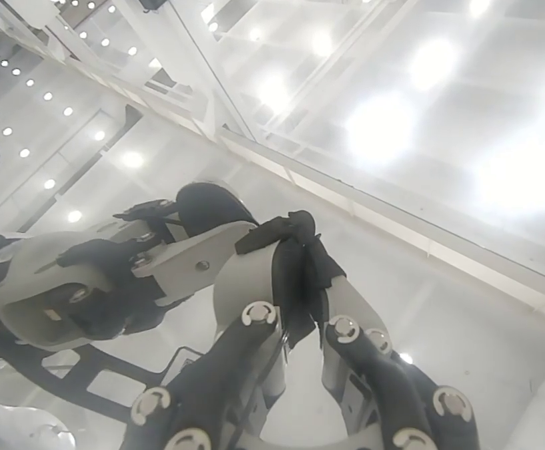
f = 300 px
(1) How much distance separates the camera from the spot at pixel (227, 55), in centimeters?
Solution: 694.4 centimeters
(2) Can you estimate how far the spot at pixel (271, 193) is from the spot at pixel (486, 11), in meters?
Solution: 4.319 meters
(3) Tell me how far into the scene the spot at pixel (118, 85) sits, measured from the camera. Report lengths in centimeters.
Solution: 698.0 centimeters
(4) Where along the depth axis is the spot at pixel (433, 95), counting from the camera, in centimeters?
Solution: 432.9 centimeters
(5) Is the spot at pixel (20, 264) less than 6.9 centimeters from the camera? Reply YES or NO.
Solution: NO
